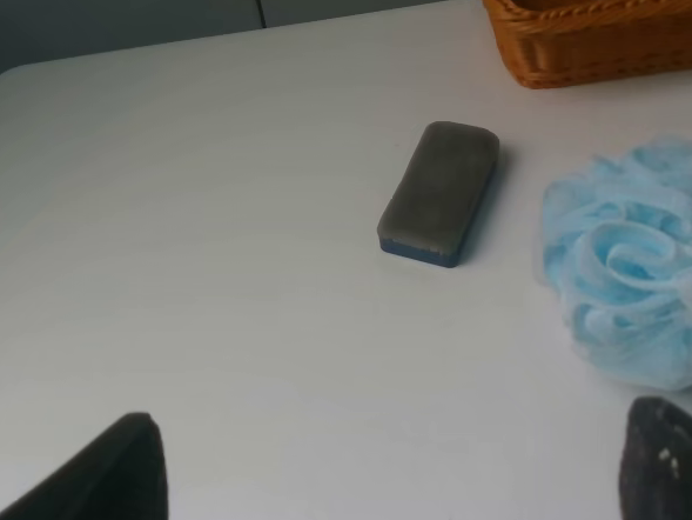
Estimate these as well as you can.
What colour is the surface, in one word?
White

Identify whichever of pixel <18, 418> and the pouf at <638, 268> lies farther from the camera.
pixel <18, 418>

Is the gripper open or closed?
The gripper is open.

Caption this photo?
A dark block, a light blue mesh pouf and a brown woven basket sit in front of a robot gripper.

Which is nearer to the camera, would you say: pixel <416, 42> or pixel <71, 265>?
pixel <71, 265>

